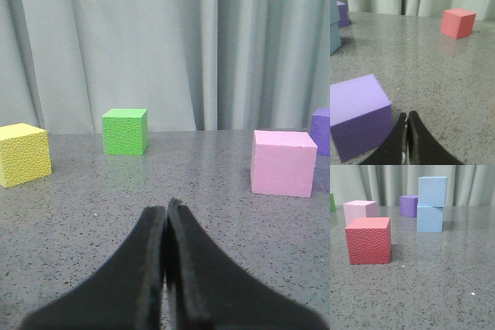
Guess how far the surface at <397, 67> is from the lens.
33.7 centimetres.
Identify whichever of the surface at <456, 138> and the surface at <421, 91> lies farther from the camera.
The surface at <421, 91>.
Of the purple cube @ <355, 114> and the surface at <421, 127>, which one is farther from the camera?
The purple cube @ <355, 114>.
